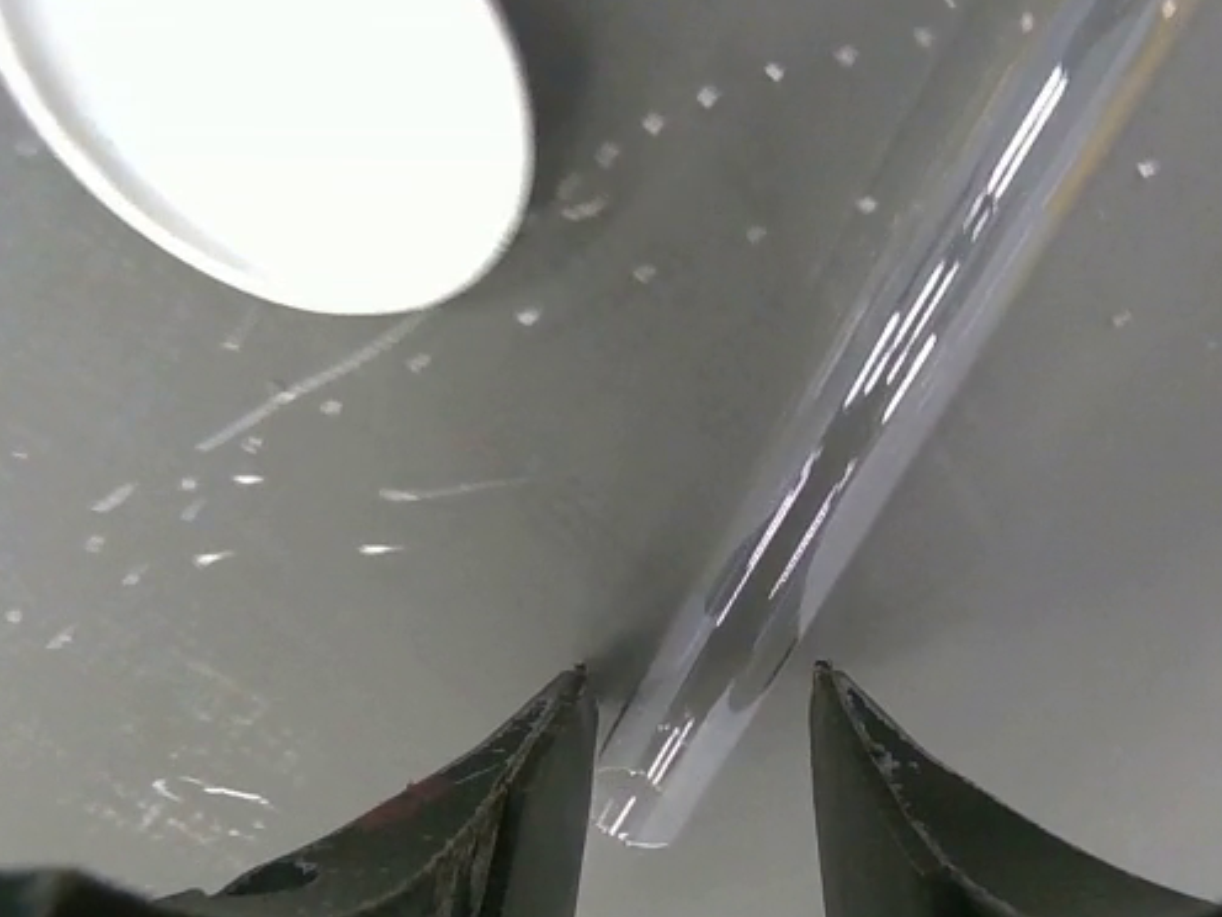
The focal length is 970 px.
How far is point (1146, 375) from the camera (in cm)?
14.1
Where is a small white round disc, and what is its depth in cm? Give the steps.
Location: (309, 124)
Opposite edges: (43, 135), (530, 135)
Size in pixels = 530 - 43 = 487 px
True size ≈ 5.2 cm
Distance from the camera = focal length · true size / size in pixels = 970 · 5.2 / 487 = 10.4 cm
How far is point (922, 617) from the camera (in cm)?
15.6
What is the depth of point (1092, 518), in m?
0.152
